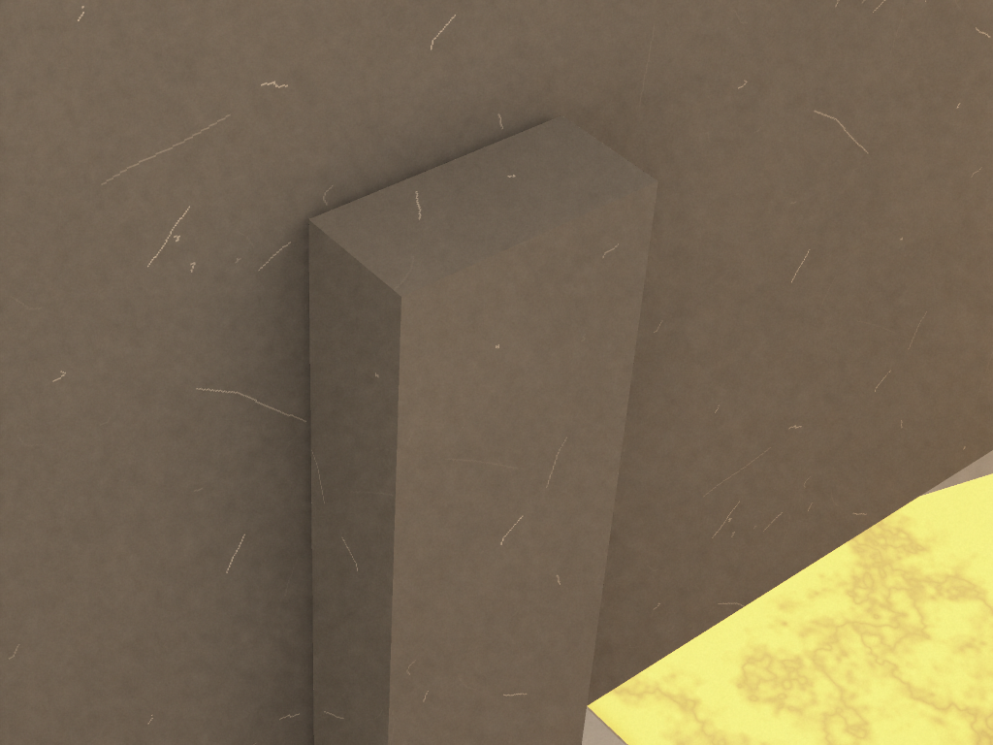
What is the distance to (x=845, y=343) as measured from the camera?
455 millimetres

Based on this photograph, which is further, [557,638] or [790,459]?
[790,459]

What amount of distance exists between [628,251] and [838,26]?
0.09 metres

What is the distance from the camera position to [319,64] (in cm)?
29.0

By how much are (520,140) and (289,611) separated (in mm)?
105

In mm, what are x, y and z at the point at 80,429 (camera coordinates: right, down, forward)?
(-67, 9, 299)

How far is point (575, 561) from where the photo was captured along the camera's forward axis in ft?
1.22

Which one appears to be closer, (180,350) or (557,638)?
(180,350)

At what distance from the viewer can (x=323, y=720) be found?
0.38 metres

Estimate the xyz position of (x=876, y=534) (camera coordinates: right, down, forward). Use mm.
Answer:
(133, 57, 656)

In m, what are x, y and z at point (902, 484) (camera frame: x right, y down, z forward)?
(0.113, 0.031, 0.523)

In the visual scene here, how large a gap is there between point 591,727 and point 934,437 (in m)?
0.14

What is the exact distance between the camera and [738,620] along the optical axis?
0.62 metres

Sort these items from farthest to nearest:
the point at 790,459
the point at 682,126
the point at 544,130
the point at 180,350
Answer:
the point at 790,459 > the point at 682,126 > the point at 544,130 > the point at 180,350

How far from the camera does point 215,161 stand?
0.29m

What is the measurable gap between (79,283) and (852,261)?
21.1 centimetres

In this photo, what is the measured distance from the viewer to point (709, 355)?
0.42m

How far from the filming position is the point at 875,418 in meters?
0.49

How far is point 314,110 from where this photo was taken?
0.968 feet

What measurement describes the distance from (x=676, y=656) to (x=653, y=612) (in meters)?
0.15

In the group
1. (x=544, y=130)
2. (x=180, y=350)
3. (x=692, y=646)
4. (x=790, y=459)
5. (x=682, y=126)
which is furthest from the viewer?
(x=692, y=646)

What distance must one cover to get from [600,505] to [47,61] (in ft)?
0.50

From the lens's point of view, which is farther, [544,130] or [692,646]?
[692,646]
